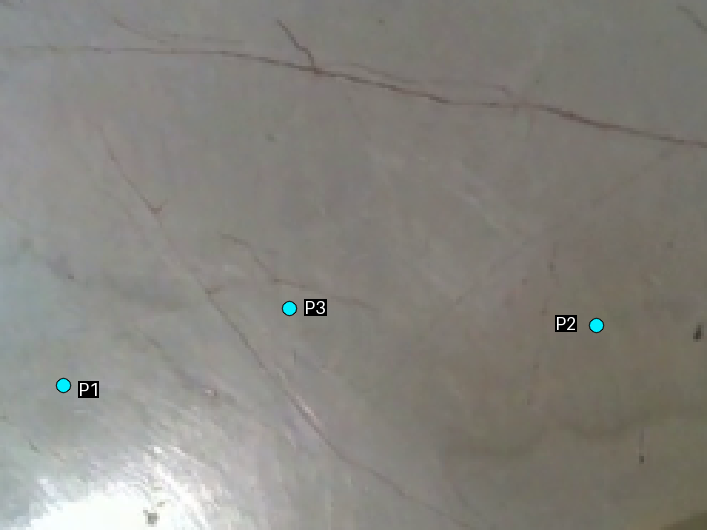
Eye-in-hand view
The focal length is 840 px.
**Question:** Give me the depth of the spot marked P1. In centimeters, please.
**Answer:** around 15.8 centimeters

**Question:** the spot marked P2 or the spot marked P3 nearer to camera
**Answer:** the spot marked P2

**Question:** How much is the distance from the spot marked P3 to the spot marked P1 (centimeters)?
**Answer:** around 6.7 centimeters

